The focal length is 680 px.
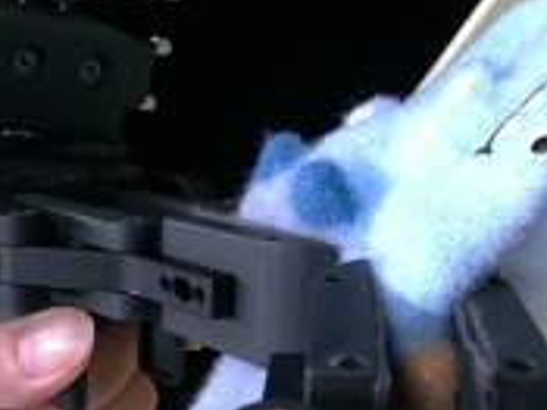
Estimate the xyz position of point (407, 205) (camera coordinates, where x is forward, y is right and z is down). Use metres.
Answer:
(0.098, 0.020, 0.000)

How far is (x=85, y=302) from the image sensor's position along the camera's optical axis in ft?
0.50

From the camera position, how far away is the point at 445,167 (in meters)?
0.10

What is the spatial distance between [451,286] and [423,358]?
0.01 metres

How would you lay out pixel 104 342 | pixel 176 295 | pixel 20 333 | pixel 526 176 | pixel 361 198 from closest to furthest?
pixel 526 176 < pixel 361 198 < pixel 176 295 < pixel 20 333 < pixel 104 342

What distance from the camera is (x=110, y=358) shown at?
7.57 inches

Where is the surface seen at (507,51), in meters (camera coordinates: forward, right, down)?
(0.098, 0.034, -0.022)

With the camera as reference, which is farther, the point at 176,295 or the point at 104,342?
the point at 104,342

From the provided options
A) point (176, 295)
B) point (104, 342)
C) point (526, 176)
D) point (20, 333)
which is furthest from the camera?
point (104, 342)

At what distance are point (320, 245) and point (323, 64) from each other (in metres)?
0.73

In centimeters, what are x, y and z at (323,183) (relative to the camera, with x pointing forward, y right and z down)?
(11.8, 0.9, -0.4)

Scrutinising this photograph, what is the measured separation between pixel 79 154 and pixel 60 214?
5.2cm

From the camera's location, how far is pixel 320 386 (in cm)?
6.6

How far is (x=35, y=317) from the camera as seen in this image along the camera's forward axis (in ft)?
0.52

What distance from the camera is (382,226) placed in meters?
0.10

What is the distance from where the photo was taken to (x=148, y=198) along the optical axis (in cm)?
19.0

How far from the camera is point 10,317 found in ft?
0.51

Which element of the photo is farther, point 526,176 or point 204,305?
point 204,305

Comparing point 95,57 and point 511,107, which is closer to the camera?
point 511,107

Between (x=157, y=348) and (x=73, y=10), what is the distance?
0.10 metres

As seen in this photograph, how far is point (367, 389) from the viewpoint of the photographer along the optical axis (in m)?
0.07

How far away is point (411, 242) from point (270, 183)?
0.168ft

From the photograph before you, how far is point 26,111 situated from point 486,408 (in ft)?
0.53
